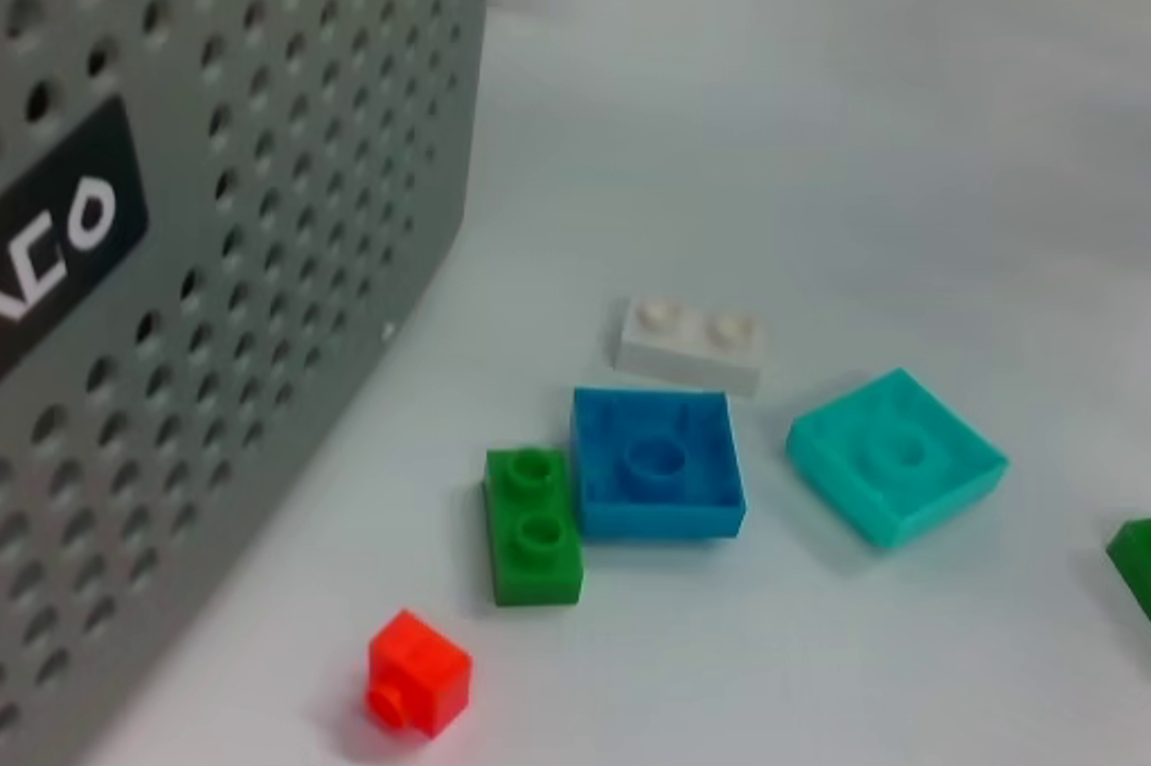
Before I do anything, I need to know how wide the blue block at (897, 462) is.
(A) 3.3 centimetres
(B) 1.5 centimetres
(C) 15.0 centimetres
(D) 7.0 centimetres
A
